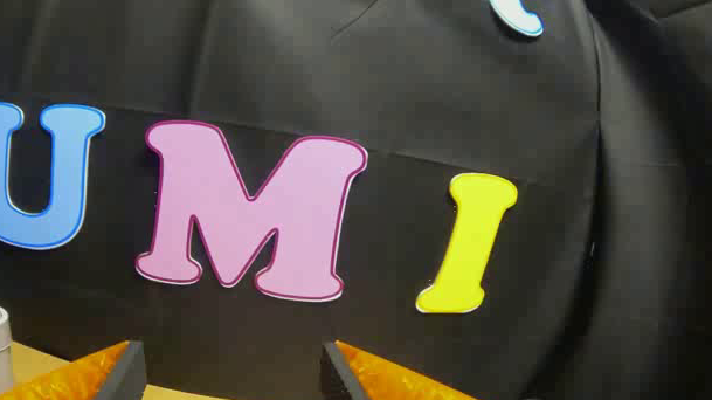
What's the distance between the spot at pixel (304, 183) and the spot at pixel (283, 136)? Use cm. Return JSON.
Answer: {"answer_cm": 9.1}
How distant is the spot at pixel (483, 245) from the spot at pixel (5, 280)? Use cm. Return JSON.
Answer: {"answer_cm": 93.4}
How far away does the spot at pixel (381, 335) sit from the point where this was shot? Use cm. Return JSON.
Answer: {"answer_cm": 65.8}
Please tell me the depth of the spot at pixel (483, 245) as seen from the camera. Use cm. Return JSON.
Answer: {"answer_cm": 68.5}
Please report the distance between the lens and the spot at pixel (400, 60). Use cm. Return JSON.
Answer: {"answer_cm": 62.6}
